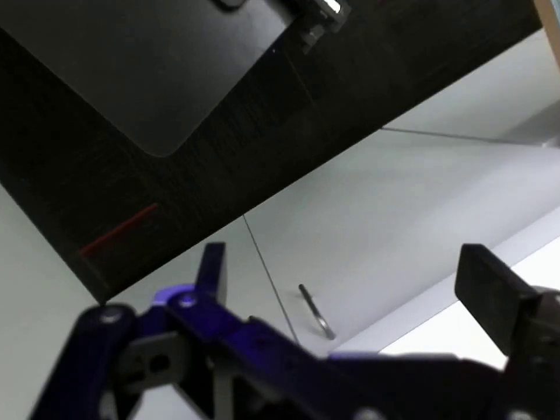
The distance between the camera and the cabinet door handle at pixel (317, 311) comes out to 504 mm.
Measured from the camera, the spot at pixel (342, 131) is 1348 mm away.
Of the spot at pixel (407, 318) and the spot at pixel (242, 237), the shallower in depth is the spot at pixel (407, 318).
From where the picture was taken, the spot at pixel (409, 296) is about 481 mm away.
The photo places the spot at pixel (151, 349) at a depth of 109 mm.
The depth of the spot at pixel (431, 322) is 407 mm.
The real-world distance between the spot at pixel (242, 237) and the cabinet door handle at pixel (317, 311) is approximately 533 mm.
